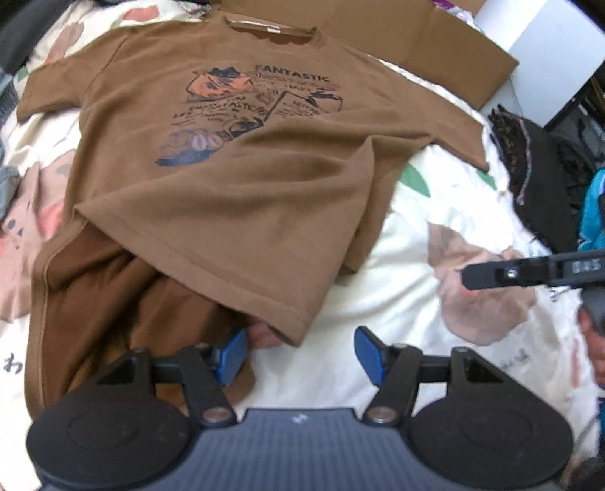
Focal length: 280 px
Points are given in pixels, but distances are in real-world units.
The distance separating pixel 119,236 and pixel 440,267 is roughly 12 in.
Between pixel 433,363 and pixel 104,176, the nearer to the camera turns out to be pixel 433,363.
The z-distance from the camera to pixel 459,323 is 10 in.
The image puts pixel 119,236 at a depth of 7 in.
